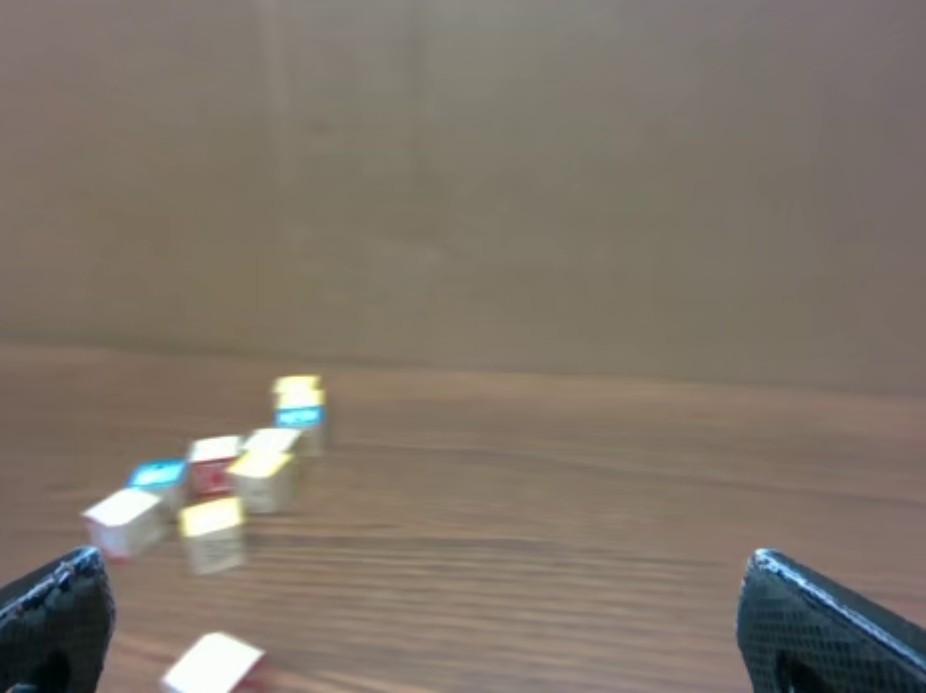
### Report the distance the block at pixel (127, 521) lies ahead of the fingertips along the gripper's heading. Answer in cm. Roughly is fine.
The axial distance from the jaws to the block at pixel (127, 521) is 24 cm.

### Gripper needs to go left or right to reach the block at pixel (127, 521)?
In the photo, the block at pixel (127, 521) is found to the left of the gripper.

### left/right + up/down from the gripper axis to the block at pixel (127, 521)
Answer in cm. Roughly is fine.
The alignment correction needed for the block at pixel (127, 521) in the gripper's frame is 18 cm left and 19 cm down.

